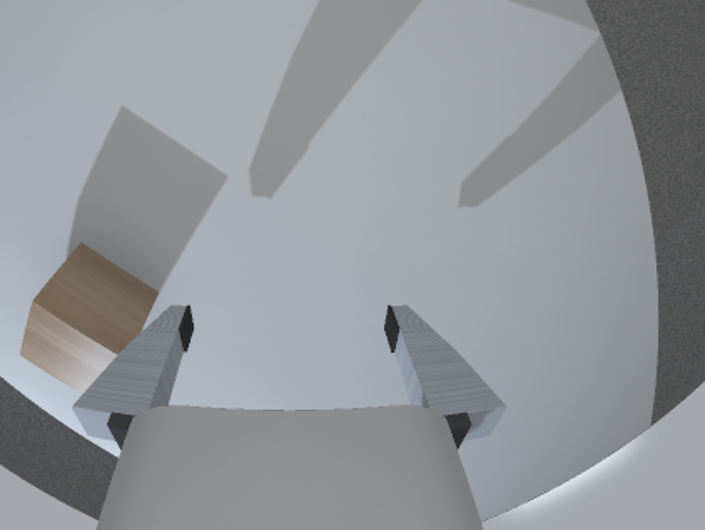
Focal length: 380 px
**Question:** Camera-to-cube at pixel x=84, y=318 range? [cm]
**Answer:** 14 cm

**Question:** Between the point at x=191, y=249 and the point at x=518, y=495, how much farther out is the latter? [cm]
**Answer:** 29 cm

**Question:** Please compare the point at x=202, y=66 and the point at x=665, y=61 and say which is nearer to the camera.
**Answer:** the point at x=202, y=66

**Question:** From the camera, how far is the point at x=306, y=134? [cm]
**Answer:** 15 cm

